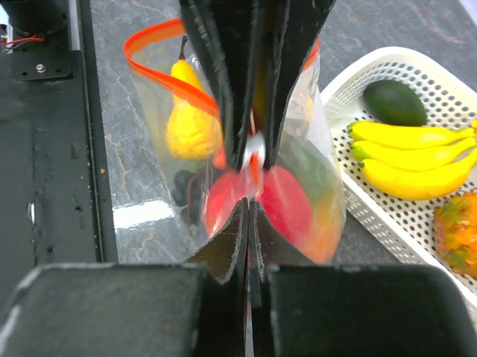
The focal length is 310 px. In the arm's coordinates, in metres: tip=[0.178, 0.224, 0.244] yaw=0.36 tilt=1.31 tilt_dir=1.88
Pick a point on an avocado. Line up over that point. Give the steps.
Avocado: at (392, 102)
Spot straight below the gripper: (216, 270)
Offset right in the image ≈ 0.230 m
Offset up in the image ≈ 0.218 m
Image right, in the arm's axes = (cos(yaw), sin(yaw)) = (cos(0.36), sin(0.36)) = (0.936, 0.352)
Image up, in the arm's axes = (-sin(yaw), cos(yaw)) = (-0.352, 0.936)
Move = offset right × image right + offset up × image up = 0.230 × (0.936, 0.352) + 0.218 × (-0.352, 0.936) = (0.139, 0.285) m
New position = tip + move = (0.178, 0.224) + (0.139, 0.285) = (0.317, 0.509) m
Length of the move = √(0.139² + 0.285²) = 0.317 m
Lined up before the move (within 0.02 m)? 0.317 ≥ 0.02, so no
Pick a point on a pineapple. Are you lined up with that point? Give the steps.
Pineapple: at (471, 226)
Spot straight below the gripper: (216, 270)
Offset right in the image ≈ 0.269 m
Offset up in the image ≈ 0.038 m
Image right, in the arm's axes = (cos(yaw), sin(yaw)) = (cos(0.36), sin(0.36)) = (0.936, 0.352)
Image up, in the arm's axes = (-sin(yaw), cos(yaw)) = (-0.352, 0.936)
Move = offset right × image right + offset up × image up = 0.269 × (0.936, 0.352) + 0.038 × (-0.352, 0.936) = (0.238, 0.130) m
New position = tip + move = (0.178, 0.224) + (0.238, 0.130) = (0.416, 0.354) m
Length of the move = √(0.238² + 0.130²) = 0.271 m
Lined up (within 0.02 m)? 0.271 ≥ 0.02, so no
